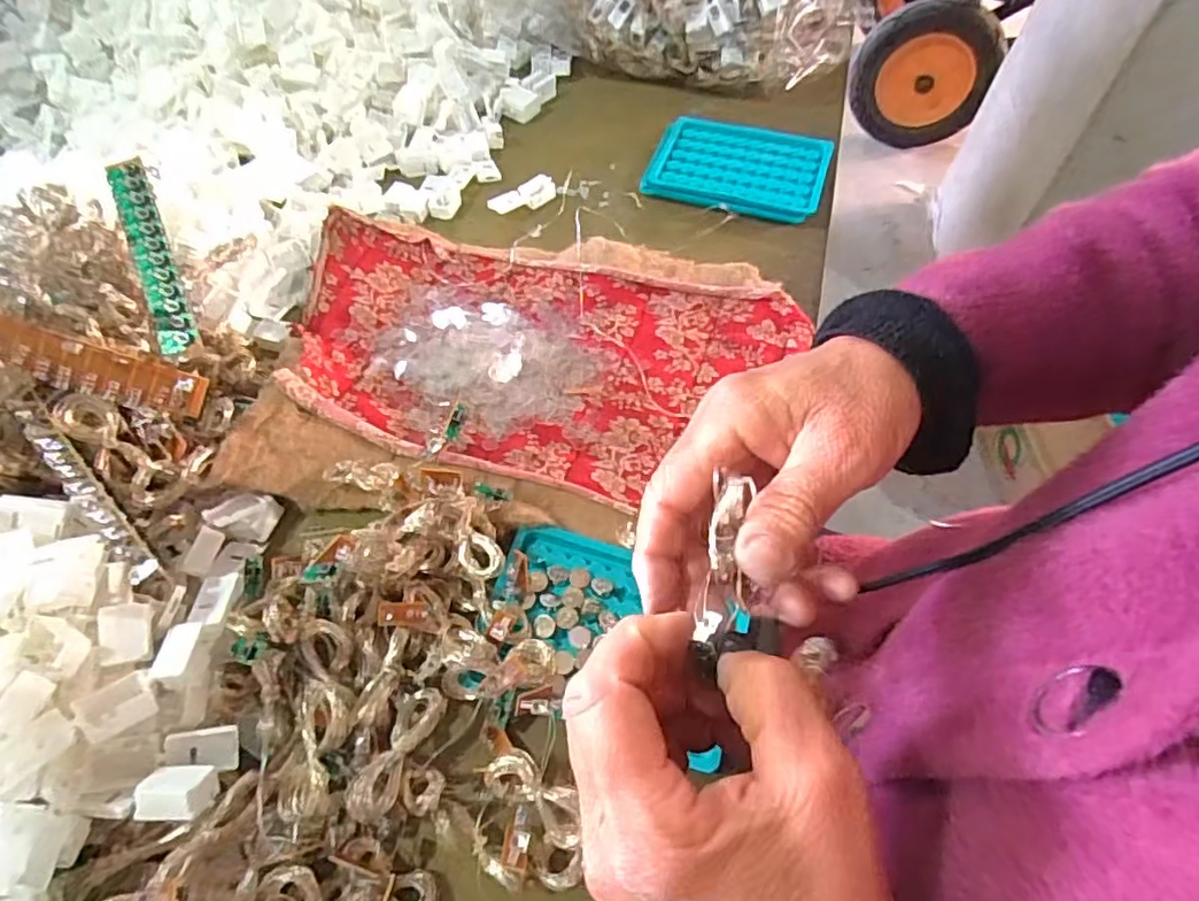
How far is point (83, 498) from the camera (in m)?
0.308
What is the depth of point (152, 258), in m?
0.382
